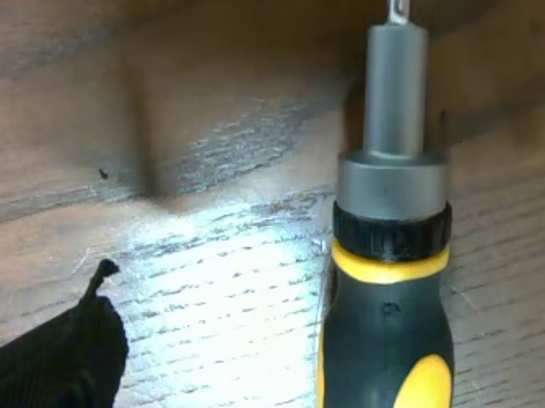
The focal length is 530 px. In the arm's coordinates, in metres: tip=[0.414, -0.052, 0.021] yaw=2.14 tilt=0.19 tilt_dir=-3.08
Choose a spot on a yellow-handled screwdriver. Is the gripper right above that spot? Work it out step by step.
Yellow-handled screwdriver: at (384, 350)
Where the gripper would land: (348, 311)
Error right in the picture ≈ 0.007 m
Error up in the picture ≈ -0.006 m
Picture right, in the arm's axes = (cos(yaw), sin(yaw)) = (cos(2.14), sin(2.14)) = (-0.539, 0.842)
Picture up, in the arm's axes = (-sin(yaw), cos(yaw)) = (-0.842, -0.539)
Move = error right × picture right + error up × picture up = 0.007 × (-0.539, 0.842) + (-0.006) × (-0.842, -0.539) = (0.001, 0.009) m
Target = tip + move = (0.414, -0.052) + (0.001, 0.009) = (0.415, -0.043) m
Length of the move = √(0.001² + 0.009²) = 0.009 m
Lined up (within 0.02 m)? 0.009 < 0.02, so yes
